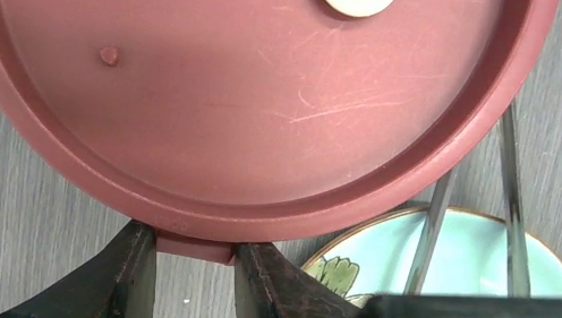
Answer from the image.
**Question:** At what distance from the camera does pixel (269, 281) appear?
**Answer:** 9.4cm.

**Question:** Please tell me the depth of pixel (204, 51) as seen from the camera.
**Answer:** 12.3cm.

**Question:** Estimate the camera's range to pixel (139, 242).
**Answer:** 11.5cm.

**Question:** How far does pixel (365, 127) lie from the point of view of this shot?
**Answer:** 13.2cm.

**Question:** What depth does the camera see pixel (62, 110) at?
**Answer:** 11.9cm.

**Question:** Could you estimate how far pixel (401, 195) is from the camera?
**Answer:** 12.8cm.

